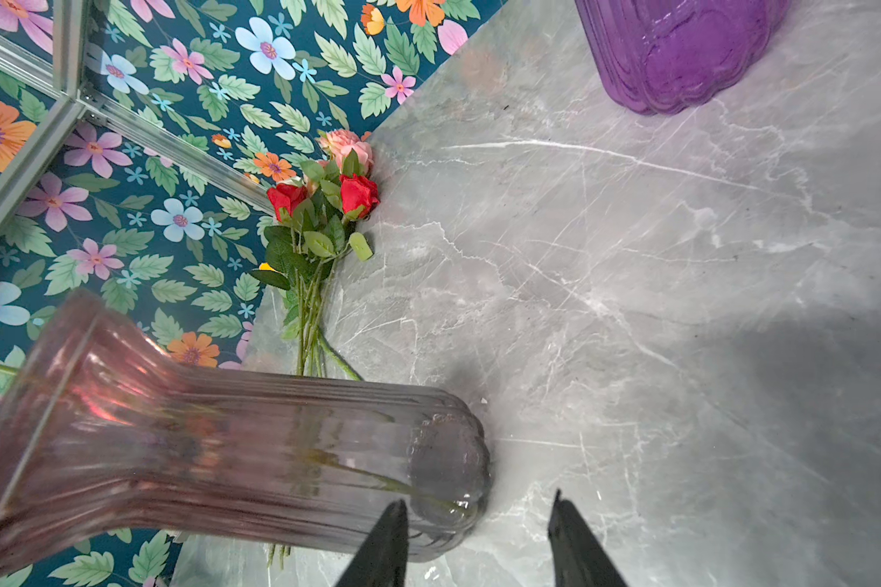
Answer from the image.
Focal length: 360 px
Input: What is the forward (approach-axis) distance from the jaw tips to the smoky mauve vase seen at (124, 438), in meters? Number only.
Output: 0.029
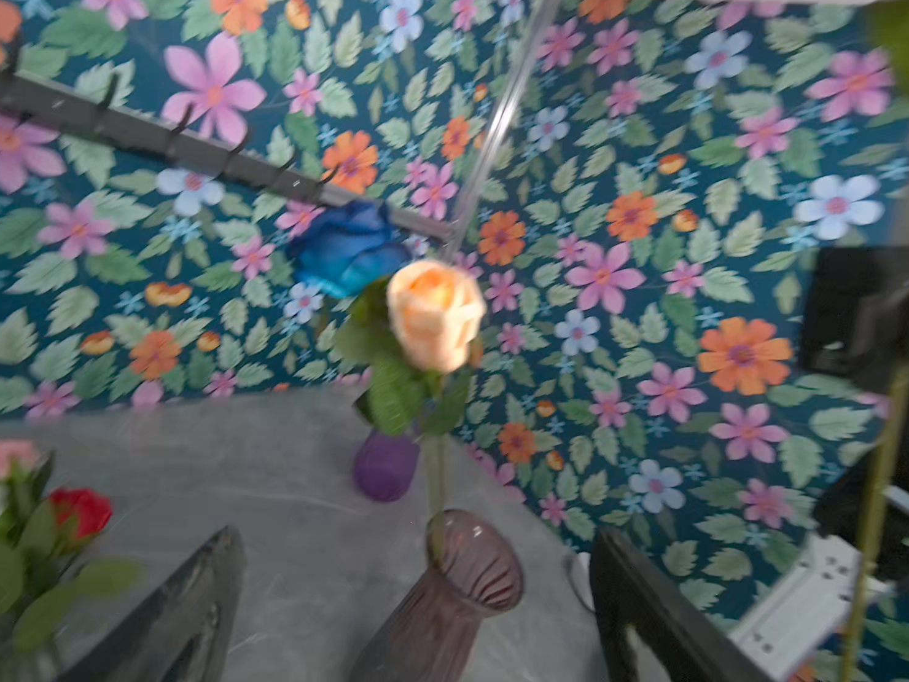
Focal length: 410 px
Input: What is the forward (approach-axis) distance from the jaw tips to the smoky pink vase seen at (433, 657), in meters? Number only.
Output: 0.136
